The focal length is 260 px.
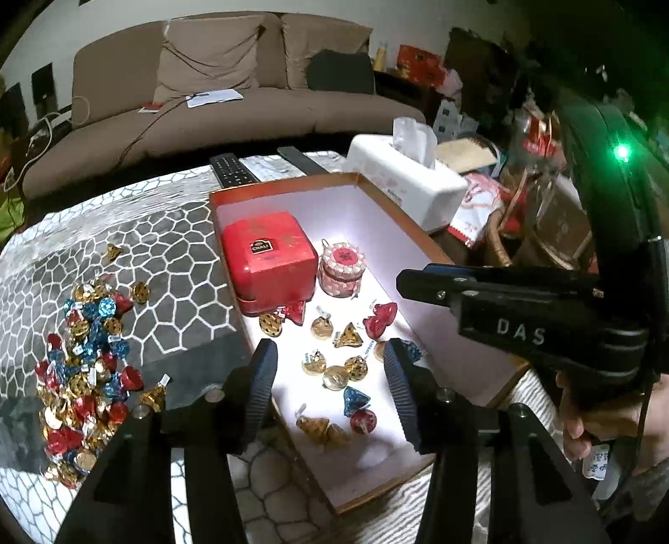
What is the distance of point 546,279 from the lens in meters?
0.123

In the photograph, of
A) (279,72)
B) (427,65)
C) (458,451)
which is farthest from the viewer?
(427,65)

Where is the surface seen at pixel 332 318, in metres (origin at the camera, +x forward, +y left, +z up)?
(0.255, 0.002, -0.045)

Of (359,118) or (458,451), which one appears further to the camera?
(359,118)

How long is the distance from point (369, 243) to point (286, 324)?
0.423 feet

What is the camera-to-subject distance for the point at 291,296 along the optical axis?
23.9 cm

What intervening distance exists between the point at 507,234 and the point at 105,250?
595mm

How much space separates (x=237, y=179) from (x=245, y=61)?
1076 mm

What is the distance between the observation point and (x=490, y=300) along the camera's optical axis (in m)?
0.086

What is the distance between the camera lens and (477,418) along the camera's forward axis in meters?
0.068

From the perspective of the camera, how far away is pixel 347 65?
110.7 centimetres

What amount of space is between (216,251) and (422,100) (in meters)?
1.334

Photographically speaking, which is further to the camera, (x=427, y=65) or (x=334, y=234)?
(x=427, y=65)

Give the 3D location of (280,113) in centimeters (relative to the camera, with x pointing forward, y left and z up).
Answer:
(81.1, 19.2, 56.9)

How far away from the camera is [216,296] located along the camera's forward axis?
250mm

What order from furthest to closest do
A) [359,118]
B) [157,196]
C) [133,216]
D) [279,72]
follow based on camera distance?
1. [279,72]
2. [359,118]
3. [157,196]
4. [133,216]

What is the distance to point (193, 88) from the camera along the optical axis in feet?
2.834

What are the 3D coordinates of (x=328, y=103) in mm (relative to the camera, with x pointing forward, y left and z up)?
(926, 22, 696)

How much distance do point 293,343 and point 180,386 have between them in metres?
0.111

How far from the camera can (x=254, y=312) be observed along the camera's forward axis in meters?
0.232

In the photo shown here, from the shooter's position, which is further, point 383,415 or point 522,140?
point 522,140

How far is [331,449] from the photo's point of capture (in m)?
0.171

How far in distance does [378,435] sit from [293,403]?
0.246 feet
